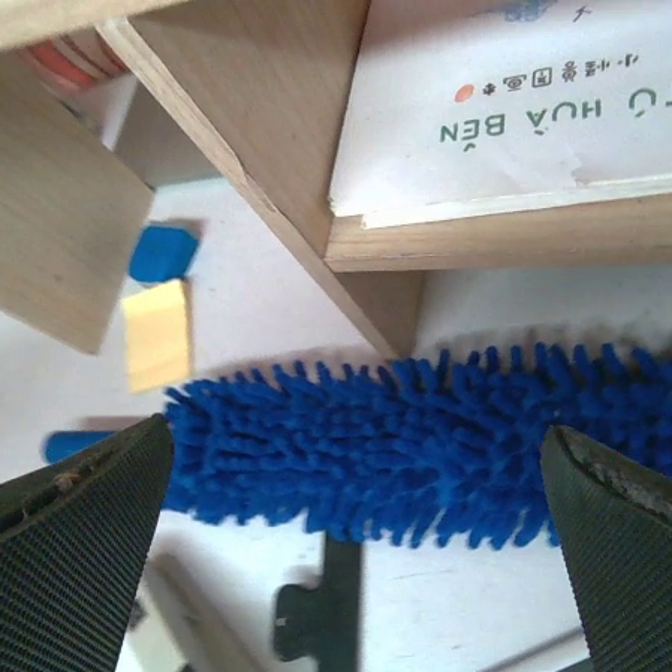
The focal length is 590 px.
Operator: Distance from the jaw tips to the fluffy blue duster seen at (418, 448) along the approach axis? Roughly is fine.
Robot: approximately 7 cm
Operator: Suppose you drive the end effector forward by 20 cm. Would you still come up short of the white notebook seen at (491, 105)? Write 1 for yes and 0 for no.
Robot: 0
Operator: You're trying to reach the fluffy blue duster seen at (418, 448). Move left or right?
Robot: right
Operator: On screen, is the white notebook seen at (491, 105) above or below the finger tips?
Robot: above
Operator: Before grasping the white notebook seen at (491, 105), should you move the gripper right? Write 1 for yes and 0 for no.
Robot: 1
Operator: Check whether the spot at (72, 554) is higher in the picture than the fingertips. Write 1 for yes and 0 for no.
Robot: 0
